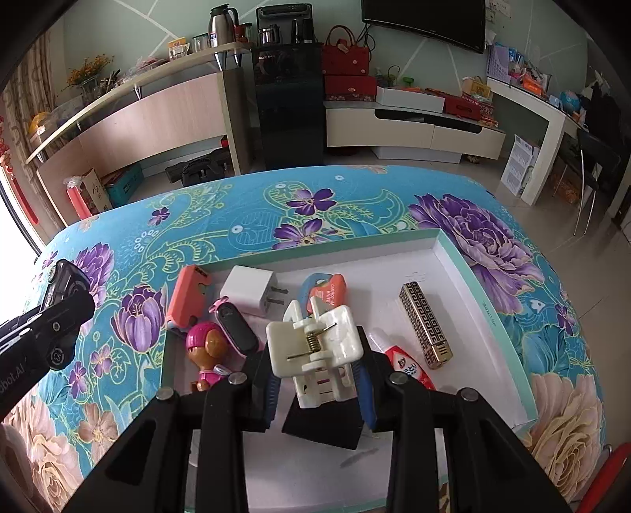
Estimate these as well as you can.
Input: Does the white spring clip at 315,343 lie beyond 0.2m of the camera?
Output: No
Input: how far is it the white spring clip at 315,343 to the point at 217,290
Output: 0.181m
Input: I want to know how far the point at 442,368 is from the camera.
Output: 0.178m
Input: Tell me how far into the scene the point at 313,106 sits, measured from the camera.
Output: 0.994m
